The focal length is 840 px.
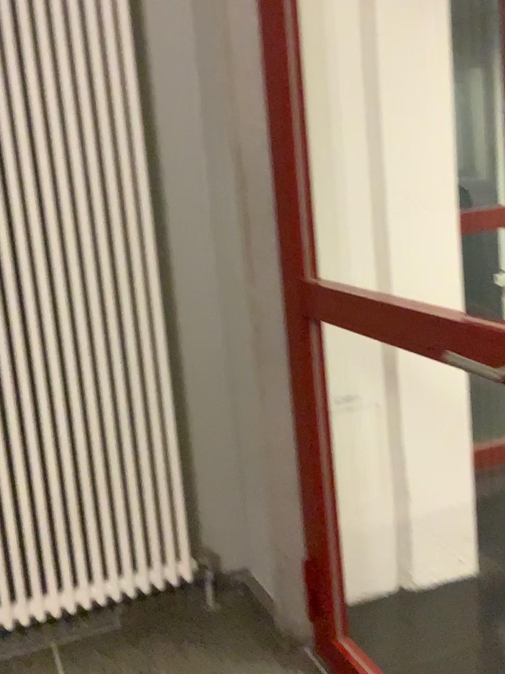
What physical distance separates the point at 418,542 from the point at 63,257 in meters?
1.43

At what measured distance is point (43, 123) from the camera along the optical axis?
7.52ft

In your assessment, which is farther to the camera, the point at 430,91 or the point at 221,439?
the point at 221,439

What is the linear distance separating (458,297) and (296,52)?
1.04m

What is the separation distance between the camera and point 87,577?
2590 mm

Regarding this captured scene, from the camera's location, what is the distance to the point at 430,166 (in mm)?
2502

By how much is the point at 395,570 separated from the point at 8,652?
1.22 m

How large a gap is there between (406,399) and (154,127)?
1137mm

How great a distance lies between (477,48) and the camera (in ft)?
9.05

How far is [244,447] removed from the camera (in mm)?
2676

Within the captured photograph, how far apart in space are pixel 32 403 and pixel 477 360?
1.44m

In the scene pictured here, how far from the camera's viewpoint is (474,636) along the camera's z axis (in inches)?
98.8

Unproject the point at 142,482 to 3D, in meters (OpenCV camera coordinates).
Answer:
(-0.33, 0.44, 2.56)

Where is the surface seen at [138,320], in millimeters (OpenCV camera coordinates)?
(-338, -48, 2476)

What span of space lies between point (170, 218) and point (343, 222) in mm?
536

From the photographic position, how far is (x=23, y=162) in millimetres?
2301

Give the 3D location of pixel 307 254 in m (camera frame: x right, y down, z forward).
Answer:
(0.14, -0.21, 2.10)

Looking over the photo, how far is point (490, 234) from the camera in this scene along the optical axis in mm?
2905

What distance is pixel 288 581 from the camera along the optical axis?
8.37 ft
